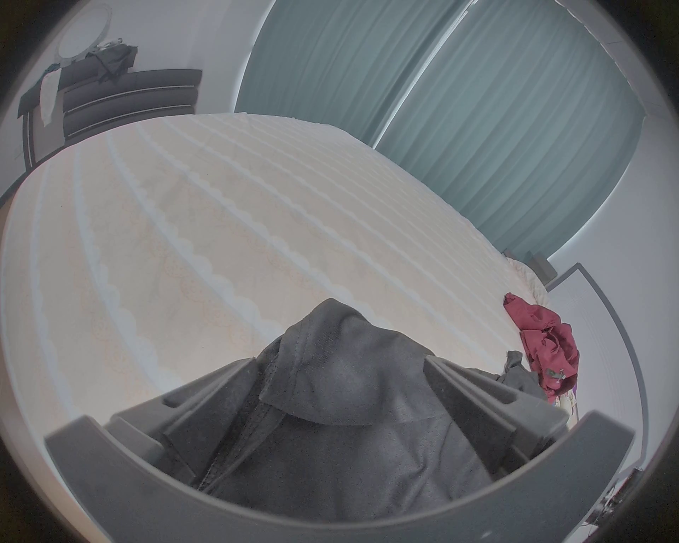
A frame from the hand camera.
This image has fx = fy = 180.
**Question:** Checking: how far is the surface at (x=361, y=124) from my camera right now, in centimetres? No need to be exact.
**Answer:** Approx. 116 cm.

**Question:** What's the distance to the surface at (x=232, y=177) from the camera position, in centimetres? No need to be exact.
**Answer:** Approx. 23 cm.

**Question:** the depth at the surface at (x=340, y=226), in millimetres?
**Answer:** Approx. 265 mm.

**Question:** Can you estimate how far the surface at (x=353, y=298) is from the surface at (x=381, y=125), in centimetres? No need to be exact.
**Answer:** Approx. 146 cm.

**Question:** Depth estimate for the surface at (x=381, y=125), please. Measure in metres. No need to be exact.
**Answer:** Approx. 1.11 m.

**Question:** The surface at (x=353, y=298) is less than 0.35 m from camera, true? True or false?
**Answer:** True.

